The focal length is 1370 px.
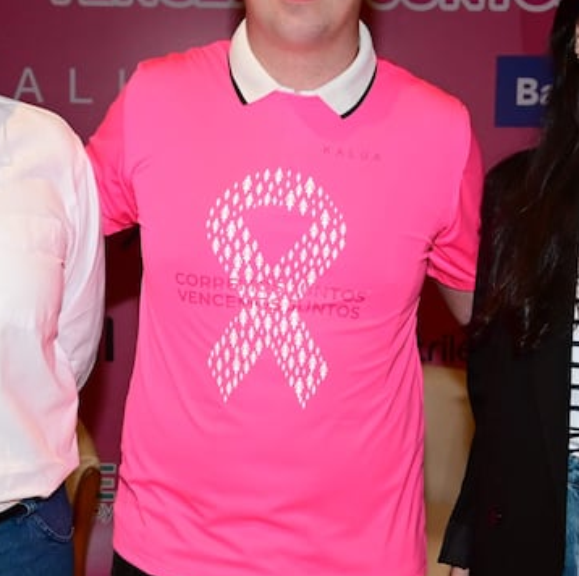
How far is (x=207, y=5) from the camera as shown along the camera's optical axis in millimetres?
4705

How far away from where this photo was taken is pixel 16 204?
2.03 metres

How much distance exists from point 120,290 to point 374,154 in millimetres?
2769

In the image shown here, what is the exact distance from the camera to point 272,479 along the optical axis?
199cm

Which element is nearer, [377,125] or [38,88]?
[377,125]

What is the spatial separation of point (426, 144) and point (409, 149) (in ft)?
0.10

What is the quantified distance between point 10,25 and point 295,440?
307cm

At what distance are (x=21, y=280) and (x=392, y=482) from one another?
627 mm

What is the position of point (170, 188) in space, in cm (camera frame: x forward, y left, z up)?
(209, 18, 15)

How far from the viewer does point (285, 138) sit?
2.07m

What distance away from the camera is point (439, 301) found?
4829mm

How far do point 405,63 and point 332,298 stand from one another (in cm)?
289

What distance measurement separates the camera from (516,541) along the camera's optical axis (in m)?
1.95

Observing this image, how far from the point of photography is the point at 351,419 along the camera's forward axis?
202cm

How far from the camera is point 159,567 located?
2012 mm

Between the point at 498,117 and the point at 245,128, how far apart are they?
286 centimetres

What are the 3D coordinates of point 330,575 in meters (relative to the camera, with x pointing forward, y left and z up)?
(2.00, -0.06, -0.42)

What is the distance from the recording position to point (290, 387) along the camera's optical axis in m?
2.00

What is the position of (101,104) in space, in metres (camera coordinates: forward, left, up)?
(4.72, 0.64, 0.62)

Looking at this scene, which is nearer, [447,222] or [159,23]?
[447,222]

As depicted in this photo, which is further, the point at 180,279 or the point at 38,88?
the point at 38,88
